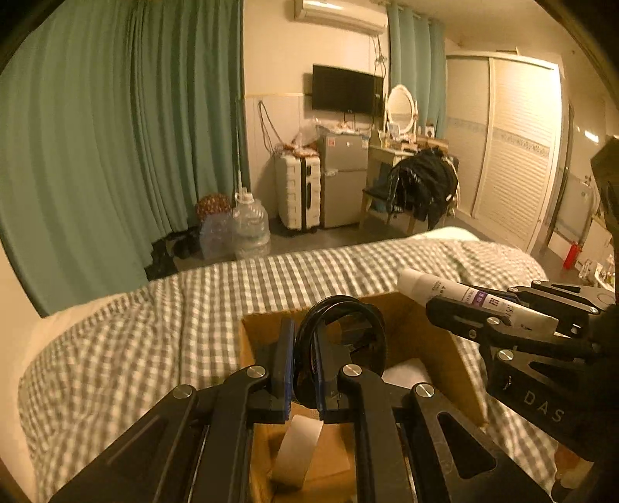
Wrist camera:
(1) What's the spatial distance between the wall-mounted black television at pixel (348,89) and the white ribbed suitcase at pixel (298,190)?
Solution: 1.11 metres
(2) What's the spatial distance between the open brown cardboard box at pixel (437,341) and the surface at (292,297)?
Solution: 0.23 metres
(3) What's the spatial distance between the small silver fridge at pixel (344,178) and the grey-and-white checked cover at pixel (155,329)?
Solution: 1.81 metres
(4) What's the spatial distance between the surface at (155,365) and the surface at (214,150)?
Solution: 2.05 metres
